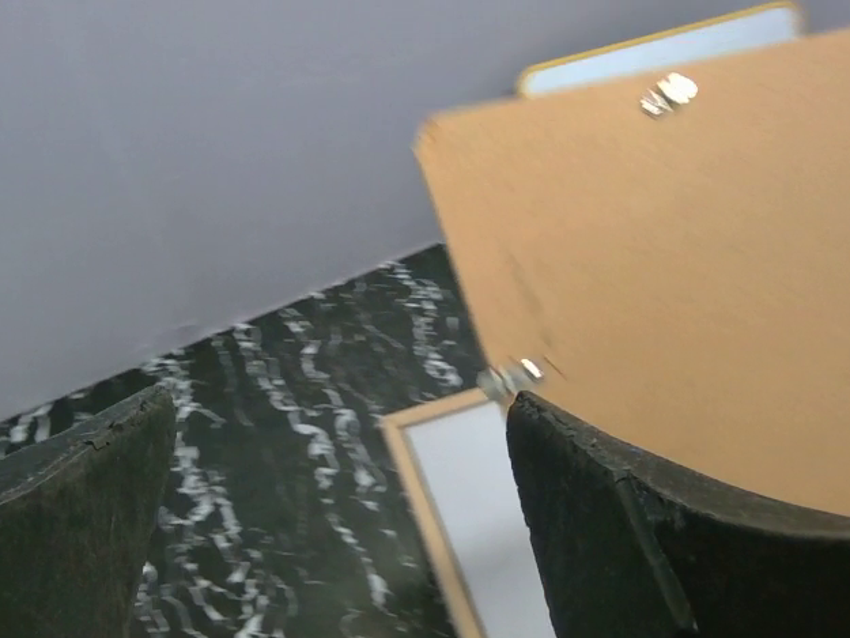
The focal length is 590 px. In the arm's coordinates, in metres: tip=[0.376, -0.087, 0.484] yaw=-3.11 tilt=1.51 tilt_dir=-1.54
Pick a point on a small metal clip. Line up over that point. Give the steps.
Small metal clip: pixel (673, 91)
Spot straight below the gripper: below the image
Offset right in the image ~ 0.127 m
Offset up in the image ~ 0.129 m
Image right, in the arm's axes = (cos(yaw), sin(yaw)) = (cos(-3.11), sin(-3.11)) = (-1.000, -0.032)
Image up, in the arm's axes = (-sin(yaw), cos(yaw)) = (0.032, -1.000)
Move = offset right * image right + offset up * image up = 0.127 * (-1.000, -0.032) + 0.129 * (0.032, -1.000) = (-0.123, -0.133) m
Goal = tip + move = (0.376, -0.087) + (-0.123, -0.133) = (0.253, -0.220) m
Length of the move = sqrt((-0.123)**2 + (-0.133)**2) = 0.181 m
Lined up before the move (within 0.02 m)? 0.181 >= 0.02, so no
